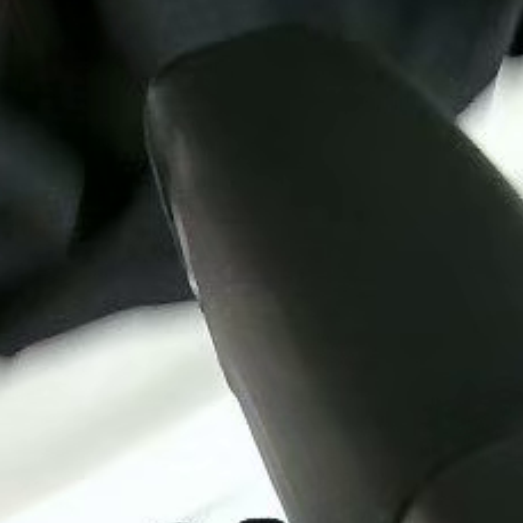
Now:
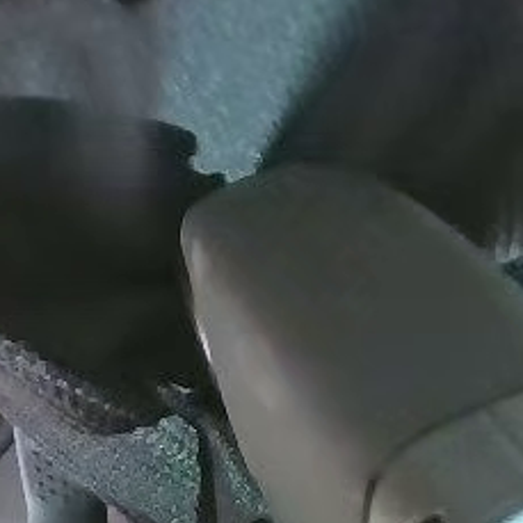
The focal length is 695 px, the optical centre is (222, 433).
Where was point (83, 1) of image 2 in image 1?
out of view
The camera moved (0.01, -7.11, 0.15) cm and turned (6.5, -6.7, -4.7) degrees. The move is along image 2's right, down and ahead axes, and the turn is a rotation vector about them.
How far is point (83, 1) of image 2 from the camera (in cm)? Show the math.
Same point in image 1: out of view, so can't triangulate
Depth ≈ 8.4 cm
